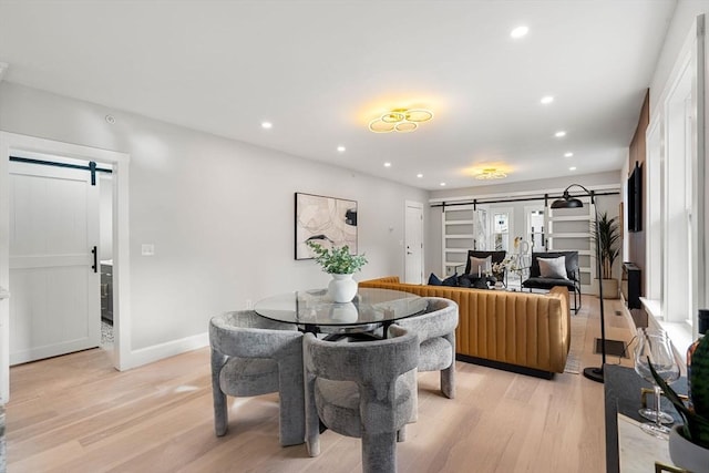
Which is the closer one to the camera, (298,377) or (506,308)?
(298,377)

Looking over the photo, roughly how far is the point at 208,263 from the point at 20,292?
68.9 inches

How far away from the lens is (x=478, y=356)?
321 cm

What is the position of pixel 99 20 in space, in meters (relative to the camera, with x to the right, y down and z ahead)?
(-1.43, -1.21, 1.94)

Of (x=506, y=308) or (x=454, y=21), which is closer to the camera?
(x=454, y=21)

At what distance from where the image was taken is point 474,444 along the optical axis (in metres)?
2.02

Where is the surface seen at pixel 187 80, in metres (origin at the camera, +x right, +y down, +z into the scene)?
(-1.29, -1.21, 2.67)

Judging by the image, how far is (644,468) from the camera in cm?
79

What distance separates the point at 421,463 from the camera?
1.86m

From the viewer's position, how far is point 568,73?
2607mm

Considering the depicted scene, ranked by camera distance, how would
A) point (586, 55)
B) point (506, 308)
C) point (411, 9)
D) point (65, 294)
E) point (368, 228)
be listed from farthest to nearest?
1. point (368, 228)
2. point (65, 294)
3. point (506, 308)
4. point (586, 55)
5. point (411, 9)

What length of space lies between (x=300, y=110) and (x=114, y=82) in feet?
4.87

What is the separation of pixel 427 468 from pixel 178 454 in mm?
1393

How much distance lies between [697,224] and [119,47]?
10.9 feet

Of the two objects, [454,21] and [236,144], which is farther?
[236,144]

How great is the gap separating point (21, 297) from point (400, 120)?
4.11m

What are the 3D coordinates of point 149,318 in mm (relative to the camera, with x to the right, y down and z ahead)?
(-2029, 810, 3406)

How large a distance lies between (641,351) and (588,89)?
103 inches

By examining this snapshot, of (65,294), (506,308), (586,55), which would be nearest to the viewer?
(586,55)

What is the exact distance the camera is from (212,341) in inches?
81.6

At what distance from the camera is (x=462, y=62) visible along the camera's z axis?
2426 millimetres

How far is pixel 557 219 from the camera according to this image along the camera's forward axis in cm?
725

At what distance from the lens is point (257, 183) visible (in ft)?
14.6
